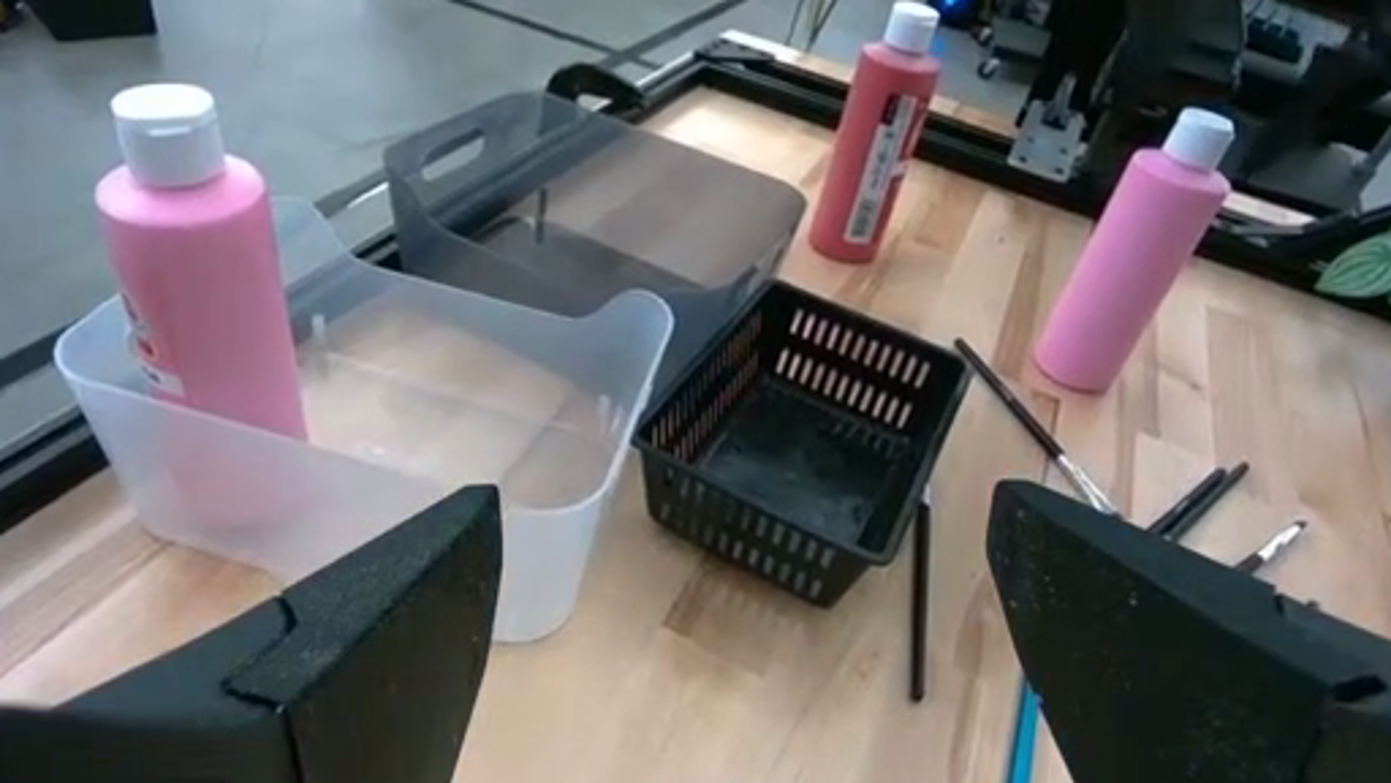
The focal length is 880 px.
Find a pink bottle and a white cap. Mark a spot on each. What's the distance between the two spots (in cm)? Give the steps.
Pink bottle: pixel (1169, 191), depth: about 44.8 cm
White cap: pixel (167, 120), depth: about 25.0 cm
Offset across the image: about 40.1 cm
Depth offset = 44.8 - 25.0 = 19.8 cm
Distance = sqrt(offset across the image^2 + depth offset^2) = sqrt(40.1^2 + 19.8^2) = 44.7 cm
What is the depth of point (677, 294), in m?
0.391
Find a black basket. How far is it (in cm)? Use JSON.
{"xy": [789, 439], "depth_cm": 44.4}
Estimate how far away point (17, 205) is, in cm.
205.3
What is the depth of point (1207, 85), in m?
0.492
